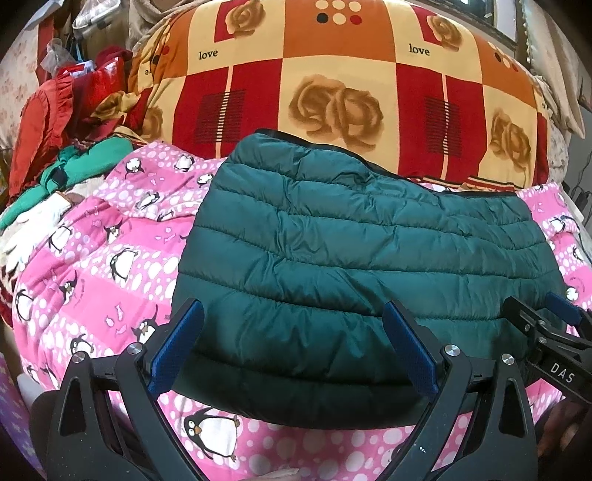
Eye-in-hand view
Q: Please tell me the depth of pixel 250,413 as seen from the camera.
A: 4.4in
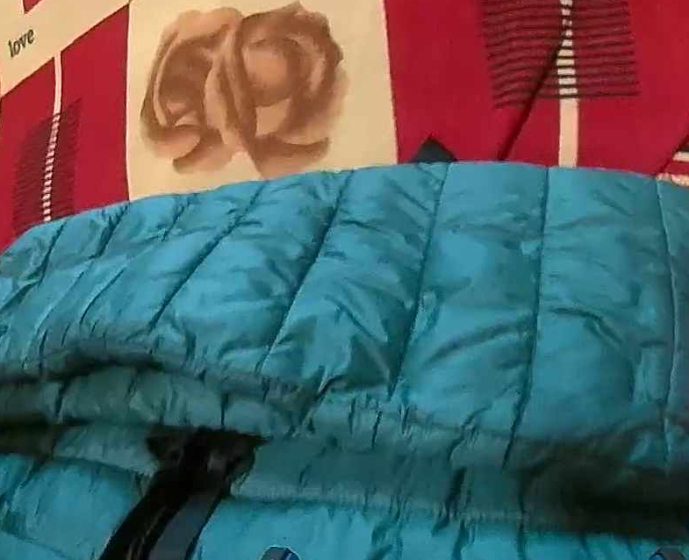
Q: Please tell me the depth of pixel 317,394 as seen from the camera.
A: 7.3in
